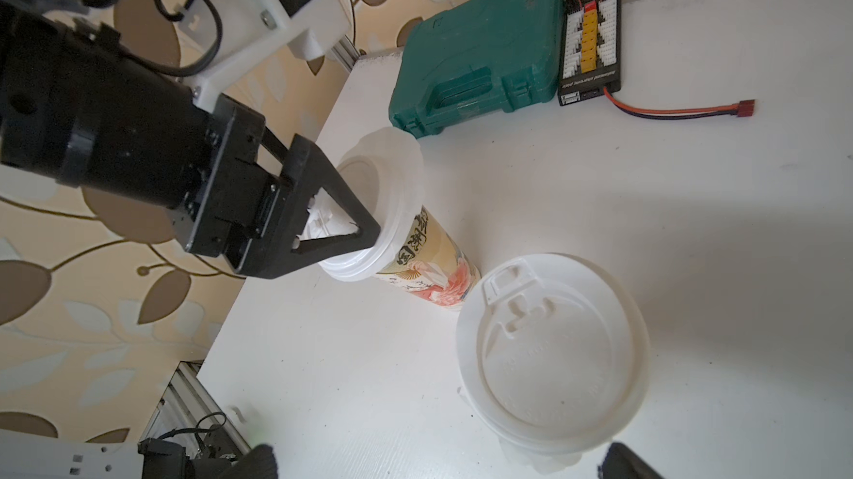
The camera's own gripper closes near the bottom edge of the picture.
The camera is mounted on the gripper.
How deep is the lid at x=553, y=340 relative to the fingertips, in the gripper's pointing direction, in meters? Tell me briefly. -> 0.059 m in the pointing direction.
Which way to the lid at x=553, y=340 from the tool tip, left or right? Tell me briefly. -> Right, that's it.
